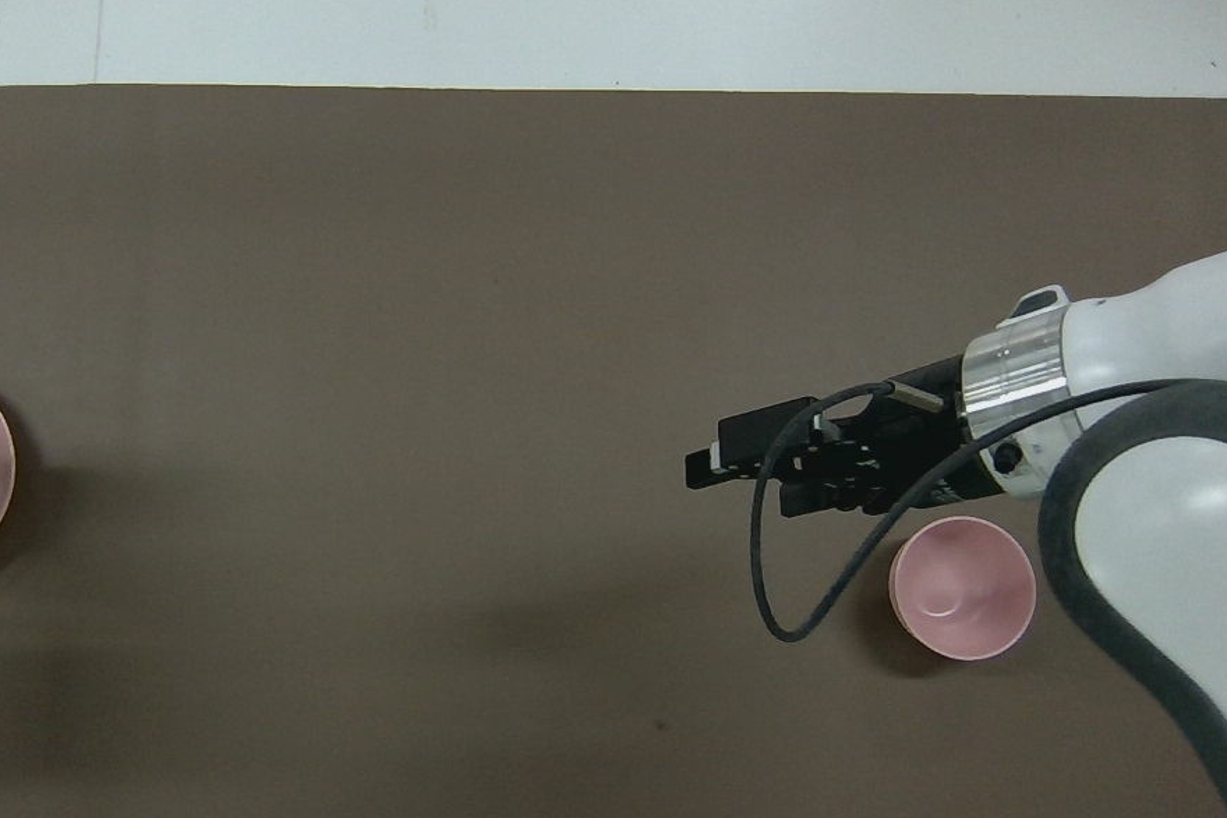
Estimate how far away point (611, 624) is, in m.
0.860
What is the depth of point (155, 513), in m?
0.865
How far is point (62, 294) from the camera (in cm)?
89.3
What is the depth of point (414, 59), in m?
0.937
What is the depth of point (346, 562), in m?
0.863
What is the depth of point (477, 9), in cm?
95.0
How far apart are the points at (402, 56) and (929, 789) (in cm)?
84.1
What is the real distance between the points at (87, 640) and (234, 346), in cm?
29.6
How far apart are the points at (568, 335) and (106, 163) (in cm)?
47.5
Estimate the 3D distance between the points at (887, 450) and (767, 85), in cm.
57.1
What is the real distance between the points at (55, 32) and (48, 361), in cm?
33.3
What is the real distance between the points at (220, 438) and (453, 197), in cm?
31.8
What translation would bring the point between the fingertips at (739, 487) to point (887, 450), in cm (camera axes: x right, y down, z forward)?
4.8, -2.2, -11.7
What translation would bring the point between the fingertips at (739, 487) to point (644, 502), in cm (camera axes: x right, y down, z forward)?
-2.1, 2.2, 26.3
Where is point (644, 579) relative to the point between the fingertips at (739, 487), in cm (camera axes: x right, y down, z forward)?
-2.2, 9.1, 25.3
